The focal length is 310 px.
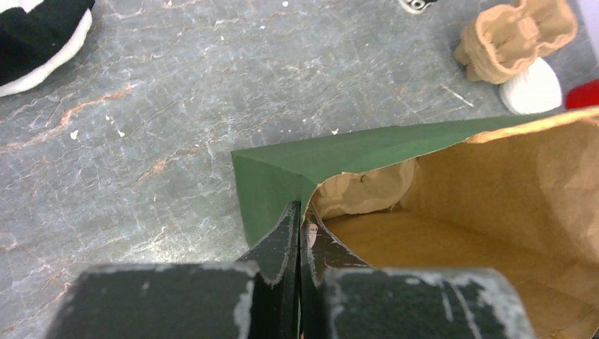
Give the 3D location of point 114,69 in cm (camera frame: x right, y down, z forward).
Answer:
(-23.0, -12.2, 36.7)

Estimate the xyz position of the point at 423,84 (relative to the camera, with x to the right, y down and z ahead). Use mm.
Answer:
(190, -137, 485)

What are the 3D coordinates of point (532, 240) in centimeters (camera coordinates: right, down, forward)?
(17.9, 5.5, 23.7)

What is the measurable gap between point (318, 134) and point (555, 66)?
50.8cm

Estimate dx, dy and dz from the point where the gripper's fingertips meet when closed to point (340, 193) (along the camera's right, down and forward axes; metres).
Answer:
(0.047, 0.009, 0.227)

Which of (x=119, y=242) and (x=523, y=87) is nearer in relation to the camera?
(x=119, y=242)

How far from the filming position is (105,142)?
350 mm

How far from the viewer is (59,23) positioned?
1.006ft

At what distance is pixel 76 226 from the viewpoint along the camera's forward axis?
1.074ft

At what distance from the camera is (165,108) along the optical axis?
0.374 metres

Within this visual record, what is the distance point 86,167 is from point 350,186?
0.306 m

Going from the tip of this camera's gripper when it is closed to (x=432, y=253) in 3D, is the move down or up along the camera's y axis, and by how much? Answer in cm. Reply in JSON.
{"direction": "down", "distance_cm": 5.2}

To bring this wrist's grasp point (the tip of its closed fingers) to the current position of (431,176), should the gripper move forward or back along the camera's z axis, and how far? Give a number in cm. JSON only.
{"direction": "forward", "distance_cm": 18.7}

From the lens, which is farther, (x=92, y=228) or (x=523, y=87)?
(x=523, y=87)

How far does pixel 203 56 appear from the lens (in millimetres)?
399

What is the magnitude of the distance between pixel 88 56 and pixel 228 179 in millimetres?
221

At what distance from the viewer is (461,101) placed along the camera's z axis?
500mm

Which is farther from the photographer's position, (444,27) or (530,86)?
(444,27)

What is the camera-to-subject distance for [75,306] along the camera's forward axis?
3.1 centimetres

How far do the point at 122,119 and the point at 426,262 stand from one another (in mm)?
360

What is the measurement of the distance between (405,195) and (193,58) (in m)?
0.322

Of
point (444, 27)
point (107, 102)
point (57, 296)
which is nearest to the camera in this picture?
point (57, 296)

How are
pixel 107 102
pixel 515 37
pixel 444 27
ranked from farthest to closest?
pixel 444 27
pixel 515 37
pixel 107 102

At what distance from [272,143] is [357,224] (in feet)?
0.493

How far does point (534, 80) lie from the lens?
0.483 metres

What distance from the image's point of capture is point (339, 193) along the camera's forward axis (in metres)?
0.375

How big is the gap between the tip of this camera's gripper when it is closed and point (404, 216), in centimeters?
24.0
